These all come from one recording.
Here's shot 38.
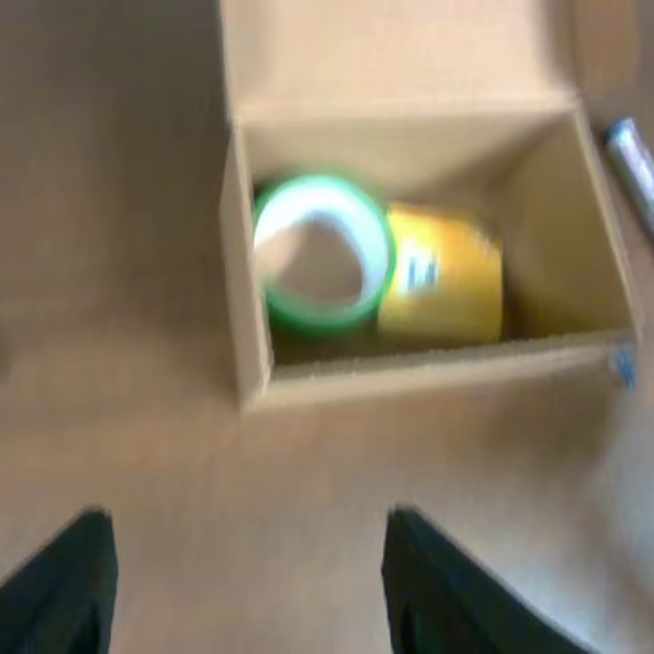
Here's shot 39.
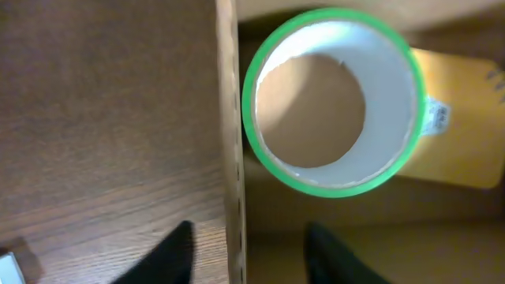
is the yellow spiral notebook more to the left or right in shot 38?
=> right
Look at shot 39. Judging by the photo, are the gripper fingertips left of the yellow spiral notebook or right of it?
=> left
